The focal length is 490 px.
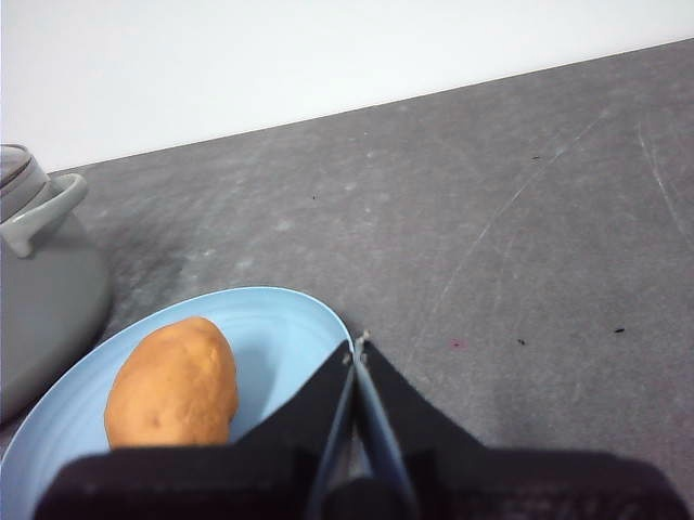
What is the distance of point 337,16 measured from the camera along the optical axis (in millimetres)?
669

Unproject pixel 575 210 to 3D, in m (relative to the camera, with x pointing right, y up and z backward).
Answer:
(0.168, 0.037, -0.376)

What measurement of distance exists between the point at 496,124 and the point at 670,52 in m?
0.265

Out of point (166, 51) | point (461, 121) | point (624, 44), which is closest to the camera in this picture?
point (461, 121)

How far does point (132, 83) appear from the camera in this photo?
29.51 inches

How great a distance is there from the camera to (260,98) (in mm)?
745

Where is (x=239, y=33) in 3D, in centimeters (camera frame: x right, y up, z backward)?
(-16.5, 31.9, -69.3)

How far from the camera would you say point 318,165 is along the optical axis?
1.912ft

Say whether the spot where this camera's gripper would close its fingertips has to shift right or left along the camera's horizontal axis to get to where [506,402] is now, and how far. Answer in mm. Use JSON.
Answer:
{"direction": "right", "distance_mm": 77}

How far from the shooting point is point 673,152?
0.412 m

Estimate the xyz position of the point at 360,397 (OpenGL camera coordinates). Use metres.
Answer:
(0.001, -0.031, -0.110)

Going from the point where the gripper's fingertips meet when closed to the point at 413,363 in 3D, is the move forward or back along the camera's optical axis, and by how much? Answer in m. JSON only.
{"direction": "forward", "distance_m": 0.155}

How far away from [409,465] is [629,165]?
1.381ft

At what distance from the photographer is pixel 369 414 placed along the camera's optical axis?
0.100m

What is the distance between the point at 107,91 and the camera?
29.91 inches

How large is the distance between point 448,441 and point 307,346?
9.45 inches

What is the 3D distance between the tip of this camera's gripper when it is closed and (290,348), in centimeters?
19.3

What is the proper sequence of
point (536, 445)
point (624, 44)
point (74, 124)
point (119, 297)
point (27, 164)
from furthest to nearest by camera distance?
point (74, 124) > point (624, 44) > point (119, 297) > point (27, 164) > point (536, 445)

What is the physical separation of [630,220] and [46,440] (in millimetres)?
404

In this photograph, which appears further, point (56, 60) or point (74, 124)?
point (74, 124)

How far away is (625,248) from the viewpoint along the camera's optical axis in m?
0.326

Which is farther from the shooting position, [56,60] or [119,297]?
[56,60]

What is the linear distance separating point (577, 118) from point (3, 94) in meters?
0.840

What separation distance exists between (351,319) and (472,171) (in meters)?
0.219

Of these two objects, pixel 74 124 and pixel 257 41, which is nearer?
pixel 257 41

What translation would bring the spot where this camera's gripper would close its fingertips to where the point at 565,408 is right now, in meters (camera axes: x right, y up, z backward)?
(0.103, -0.048, -0.107)

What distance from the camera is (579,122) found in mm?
504
